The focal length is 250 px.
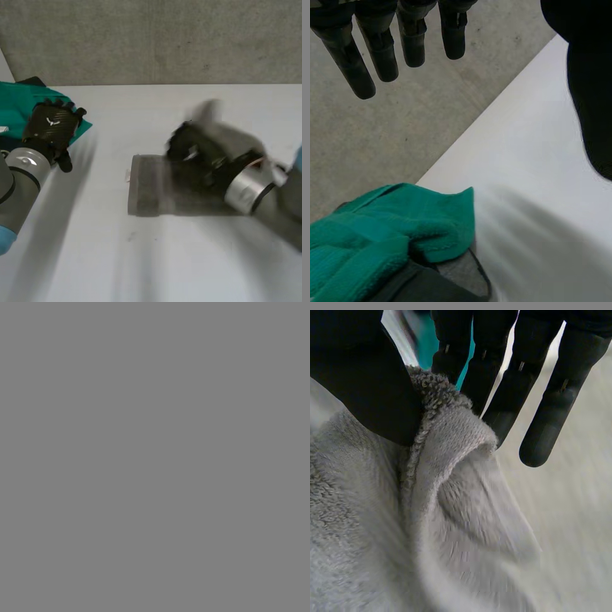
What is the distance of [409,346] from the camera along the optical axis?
450 millimetres

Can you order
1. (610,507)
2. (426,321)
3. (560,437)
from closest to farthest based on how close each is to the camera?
(426,321), (610,507), (560,437)

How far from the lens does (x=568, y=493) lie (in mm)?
629

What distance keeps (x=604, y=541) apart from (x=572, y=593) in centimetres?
13.1

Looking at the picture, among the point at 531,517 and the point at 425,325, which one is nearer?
the point at 425,325

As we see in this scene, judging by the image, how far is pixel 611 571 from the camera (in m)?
0.512

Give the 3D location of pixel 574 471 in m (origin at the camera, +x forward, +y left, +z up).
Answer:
(0.651, -0.297, -0.027)

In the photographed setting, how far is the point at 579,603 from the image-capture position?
0.505 m

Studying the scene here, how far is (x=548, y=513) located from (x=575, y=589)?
174mm

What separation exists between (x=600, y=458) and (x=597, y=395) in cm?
21.9

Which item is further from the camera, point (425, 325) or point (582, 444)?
point (582, 444)

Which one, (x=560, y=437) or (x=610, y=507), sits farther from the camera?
(x=560, y=437)

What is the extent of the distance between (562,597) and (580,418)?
0.477m

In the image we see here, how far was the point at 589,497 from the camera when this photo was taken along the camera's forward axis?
1.982ft

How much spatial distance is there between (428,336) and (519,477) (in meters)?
0.439

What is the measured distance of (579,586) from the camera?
52.0cm

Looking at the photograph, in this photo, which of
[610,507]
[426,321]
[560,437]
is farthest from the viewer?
[560,437]

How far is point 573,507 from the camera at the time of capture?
23.86 inches

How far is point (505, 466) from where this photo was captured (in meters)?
0.742

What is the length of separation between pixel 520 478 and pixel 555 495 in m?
0.105

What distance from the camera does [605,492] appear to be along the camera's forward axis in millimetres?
595

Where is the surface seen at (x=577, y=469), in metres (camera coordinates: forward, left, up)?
(0.650, -0.305, -0.024)

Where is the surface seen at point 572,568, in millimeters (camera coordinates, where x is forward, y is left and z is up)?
(541, -243, -235)
